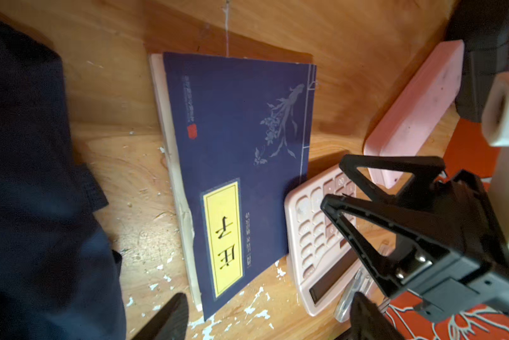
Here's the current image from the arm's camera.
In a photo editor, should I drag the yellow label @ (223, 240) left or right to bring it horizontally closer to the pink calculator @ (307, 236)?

right

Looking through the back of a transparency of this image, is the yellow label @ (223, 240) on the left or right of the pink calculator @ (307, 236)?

right

